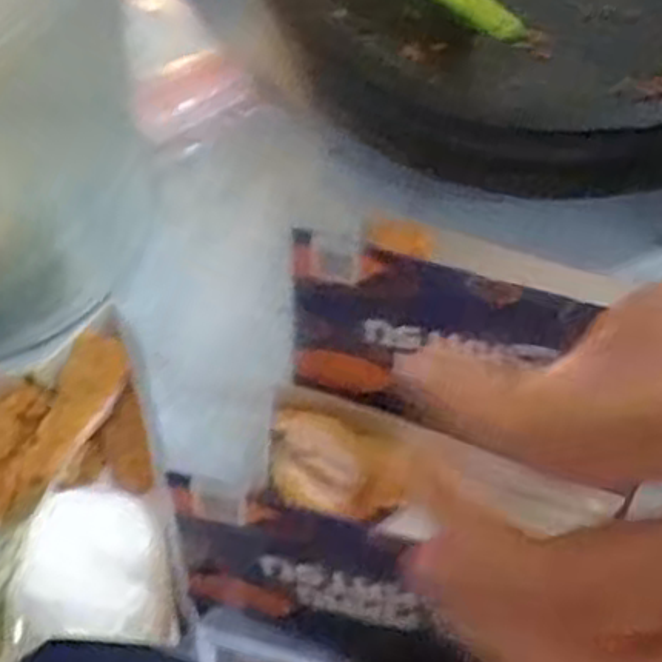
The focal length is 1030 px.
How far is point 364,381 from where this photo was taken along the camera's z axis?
485 millimetres

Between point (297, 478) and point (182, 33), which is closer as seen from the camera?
point (297, 478)

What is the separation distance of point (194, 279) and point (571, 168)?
0.230m

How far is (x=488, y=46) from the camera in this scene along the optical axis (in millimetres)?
593

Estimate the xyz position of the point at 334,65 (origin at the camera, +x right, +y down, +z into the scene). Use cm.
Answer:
(0.2, -16.2, 62.3)

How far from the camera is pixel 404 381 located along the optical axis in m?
0.475

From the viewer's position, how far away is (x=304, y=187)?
0.632 meters

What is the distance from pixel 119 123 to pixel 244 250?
106 millimetres

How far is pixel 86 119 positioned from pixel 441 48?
21.4 centimetres

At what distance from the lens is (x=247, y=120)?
0.639 meters

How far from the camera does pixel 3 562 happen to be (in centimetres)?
47.1

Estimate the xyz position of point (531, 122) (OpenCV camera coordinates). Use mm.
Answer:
(115, -119, 582)

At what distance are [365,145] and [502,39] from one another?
0.102 m

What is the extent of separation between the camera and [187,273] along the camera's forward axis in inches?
23.85

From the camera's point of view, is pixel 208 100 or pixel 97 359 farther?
pixel 208 100

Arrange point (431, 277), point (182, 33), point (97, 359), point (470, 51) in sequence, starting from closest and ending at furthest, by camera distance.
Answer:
point (431, 277), point (97, 359), point (470, 51), point (182, 33)

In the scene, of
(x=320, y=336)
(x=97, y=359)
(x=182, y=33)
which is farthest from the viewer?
(x=182, y=33)

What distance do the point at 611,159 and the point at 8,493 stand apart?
37.5cm

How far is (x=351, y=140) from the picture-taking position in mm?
621

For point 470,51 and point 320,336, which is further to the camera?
point 470,51

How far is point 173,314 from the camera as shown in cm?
59.0

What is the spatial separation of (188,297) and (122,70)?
0.152 metres

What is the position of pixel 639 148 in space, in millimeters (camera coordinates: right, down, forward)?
(179, -106, 587)
